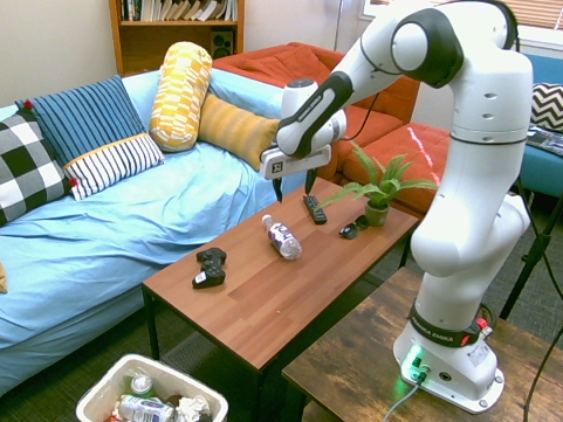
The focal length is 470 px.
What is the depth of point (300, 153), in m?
1.03
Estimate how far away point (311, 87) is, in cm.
107.8
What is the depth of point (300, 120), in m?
0.99
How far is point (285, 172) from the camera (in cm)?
123.8
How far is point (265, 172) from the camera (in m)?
1.21
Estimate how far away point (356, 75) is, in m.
0.87
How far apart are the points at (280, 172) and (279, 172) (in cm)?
0.4
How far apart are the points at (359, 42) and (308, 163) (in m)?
0.43
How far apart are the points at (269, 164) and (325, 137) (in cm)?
19.3
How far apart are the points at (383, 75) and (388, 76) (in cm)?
0.9
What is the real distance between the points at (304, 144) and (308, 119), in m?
0.06
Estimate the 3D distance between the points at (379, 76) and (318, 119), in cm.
14.5
